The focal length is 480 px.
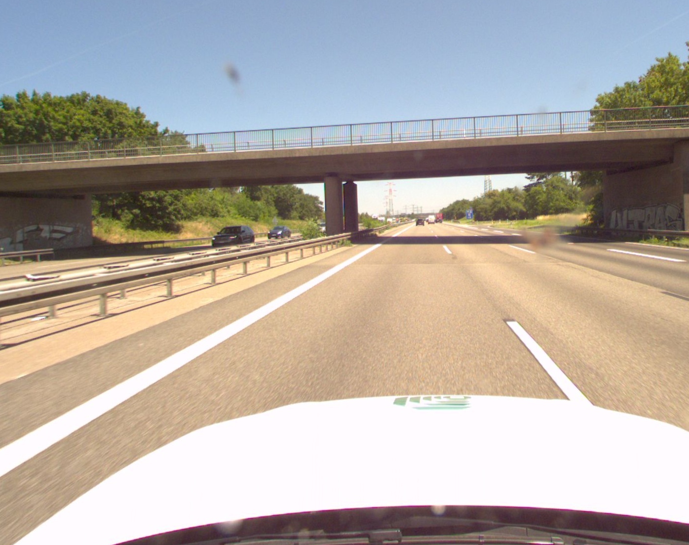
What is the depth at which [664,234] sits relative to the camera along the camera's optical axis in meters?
23.6

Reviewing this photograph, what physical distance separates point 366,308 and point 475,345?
9.59ft

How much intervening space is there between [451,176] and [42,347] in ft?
112

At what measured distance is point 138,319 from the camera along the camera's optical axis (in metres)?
8.26

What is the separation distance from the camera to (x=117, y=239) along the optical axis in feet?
176

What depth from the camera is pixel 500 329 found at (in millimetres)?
6374

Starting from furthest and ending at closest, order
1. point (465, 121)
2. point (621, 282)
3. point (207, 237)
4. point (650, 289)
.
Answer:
point (207, 237) → point (465, 121) → point (621, 282) → point (650, 289)

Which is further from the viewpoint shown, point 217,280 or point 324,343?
point 217,280

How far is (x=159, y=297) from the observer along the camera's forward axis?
11.0 metres

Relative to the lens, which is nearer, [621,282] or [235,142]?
[621,282]

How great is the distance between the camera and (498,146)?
85.9 ft

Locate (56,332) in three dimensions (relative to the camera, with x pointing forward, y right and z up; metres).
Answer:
(7.73, -3.95, -0.77)

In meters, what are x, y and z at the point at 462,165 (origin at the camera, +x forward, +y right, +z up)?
(28.83, 7.56, 6.62)

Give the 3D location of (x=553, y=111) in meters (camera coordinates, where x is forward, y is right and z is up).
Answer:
(25.21, 12.12, 9.06)

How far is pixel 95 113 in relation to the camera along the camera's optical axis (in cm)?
5349

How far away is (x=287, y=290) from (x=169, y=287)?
328cm

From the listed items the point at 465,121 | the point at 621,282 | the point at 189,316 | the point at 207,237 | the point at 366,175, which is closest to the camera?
the point at 189,316

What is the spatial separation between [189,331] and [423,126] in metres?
23.2

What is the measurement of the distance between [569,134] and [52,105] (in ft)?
160

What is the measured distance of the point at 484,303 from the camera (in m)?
8.31

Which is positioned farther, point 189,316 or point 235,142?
point 235,142

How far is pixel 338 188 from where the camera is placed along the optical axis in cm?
3151

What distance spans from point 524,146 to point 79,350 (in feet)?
84.4
